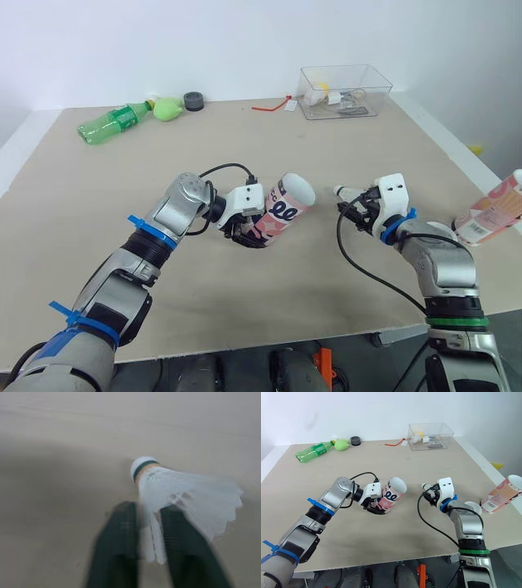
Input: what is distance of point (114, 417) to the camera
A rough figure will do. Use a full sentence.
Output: The distance between the lens and point (114, 417) is 203 mm.
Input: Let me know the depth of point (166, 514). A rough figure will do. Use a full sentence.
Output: The picture puts point (166, 514) at a depth of 76 mm.
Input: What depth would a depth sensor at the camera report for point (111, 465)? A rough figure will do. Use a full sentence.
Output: The picture puts point (111, 465) at a depth of 152 mm.
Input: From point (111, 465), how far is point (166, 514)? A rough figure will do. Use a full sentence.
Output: From point (111, 465) to point (166, 514) it is 90 mm.
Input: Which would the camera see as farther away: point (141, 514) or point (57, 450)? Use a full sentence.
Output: Of point (141, 514) and point (57, 450), the one farther from the camera is point (57, 450).
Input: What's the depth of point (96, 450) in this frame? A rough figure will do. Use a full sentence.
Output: Seen from the camera, point (96, 450) lies at a depth of 164 mm.
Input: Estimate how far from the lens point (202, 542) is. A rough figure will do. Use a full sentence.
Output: The distance from the camera to point (202, 542) is 63 mm.
